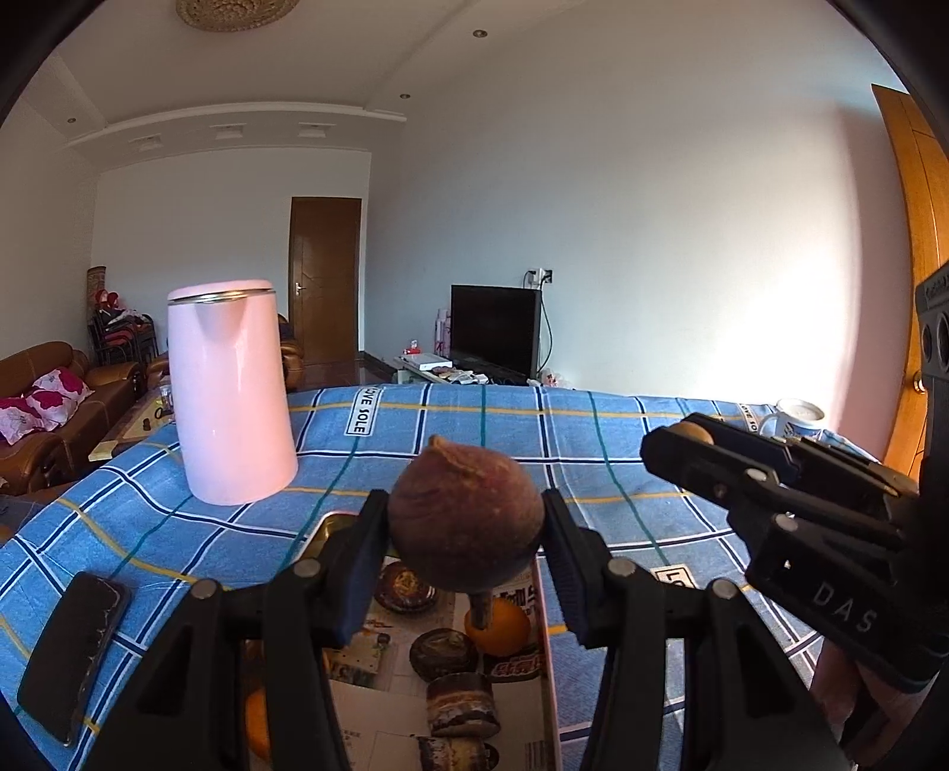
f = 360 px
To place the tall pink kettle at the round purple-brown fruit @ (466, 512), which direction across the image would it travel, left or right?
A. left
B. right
B. right
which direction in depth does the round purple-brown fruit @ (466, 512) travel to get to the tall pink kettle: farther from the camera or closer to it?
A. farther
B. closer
A. farther
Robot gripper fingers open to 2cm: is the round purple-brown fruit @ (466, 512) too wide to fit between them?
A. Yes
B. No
A. Yes
